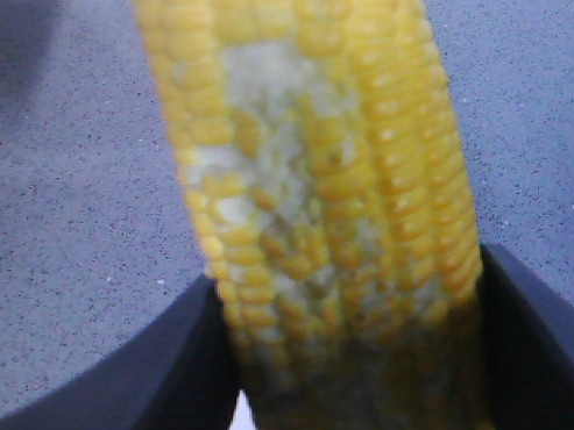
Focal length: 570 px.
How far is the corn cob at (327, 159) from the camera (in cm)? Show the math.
Physical size: about 4.5 cm
Edges: (184, 197), (455, 127)
Size in pixels = sqrt((455 - 184)^2 + (197 - 127)^2) = 280 px
Distance from the camera = focal length * physical size / size in pixels = 570 * 4.5 / 280 = 9.2 cm
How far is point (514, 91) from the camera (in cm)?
50.4
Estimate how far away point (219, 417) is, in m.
0.10
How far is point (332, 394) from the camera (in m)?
0.10
